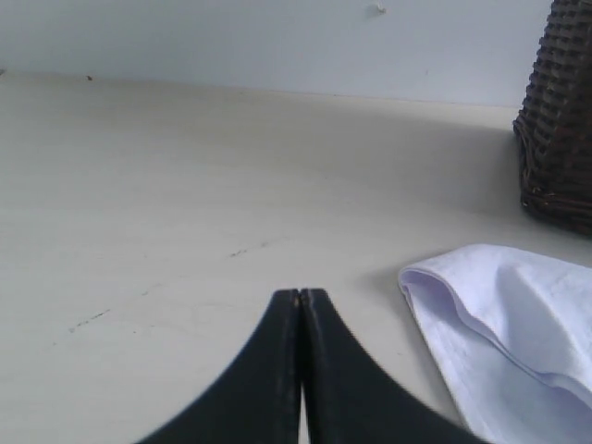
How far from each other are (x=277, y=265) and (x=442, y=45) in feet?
1.464

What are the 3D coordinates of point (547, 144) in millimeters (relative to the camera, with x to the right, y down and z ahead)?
(237, -53, 431)

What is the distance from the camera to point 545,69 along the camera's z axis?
1.620ft

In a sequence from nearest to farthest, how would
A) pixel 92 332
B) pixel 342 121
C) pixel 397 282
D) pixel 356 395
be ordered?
pixel 356 395 < pixel 92 332 < pixel 397 282 < pixel 342 121

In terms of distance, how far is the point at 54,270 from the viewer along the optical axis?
33.5 centimetres

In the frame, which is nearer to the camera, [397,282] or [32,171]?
[397,282]

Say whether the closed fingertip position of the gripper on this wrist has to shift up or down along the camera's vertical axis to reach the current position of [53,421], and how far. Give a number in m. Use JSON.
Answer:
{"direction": "down", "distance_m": 0.086}

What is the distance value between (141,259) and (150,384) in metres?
0.109

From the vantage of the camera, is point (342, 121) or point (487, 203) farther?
point (342, 121)

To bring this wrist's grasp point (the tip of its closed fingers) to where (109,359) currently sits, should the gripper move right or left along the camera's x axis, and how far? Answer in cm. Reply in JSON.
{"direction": "left", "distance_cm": 11.5}

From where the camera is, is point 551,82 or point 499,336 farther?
point 551,82

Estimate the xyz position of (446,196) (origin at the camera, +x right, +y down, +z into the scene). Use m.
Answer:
(0.155, -0.005, 0.466)

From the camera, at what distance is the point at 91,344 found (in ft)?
0.945

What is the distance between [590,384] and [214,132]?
0.421m

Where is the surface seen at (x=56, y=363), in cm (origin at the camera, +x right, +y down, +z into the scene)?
(-14.2, 9.7, 27.5)

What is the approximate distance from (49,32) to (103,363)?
508mm

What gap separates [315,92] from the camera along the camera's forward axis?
26.44 inches

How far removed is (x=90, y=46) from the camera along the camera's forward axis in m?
0.623

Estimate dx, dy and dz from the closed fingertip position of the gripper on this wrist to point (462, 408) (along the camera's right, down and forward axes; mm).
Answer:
(98, 90, 152)

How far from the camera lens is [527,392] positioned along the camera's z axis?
0.935 feet

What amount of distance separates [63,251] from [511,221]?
39.5 centimetres

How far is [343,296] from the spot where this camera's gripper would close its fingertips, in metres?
0.225

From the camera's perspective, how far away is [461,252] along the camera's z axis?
1.237ft

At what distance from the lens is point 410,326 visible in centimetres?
32.1

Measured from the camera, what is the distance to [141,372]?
0.275 meters

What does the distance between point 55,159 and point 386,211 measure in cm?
32.9

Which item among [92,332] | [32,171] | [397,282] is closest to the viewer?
[92,332]
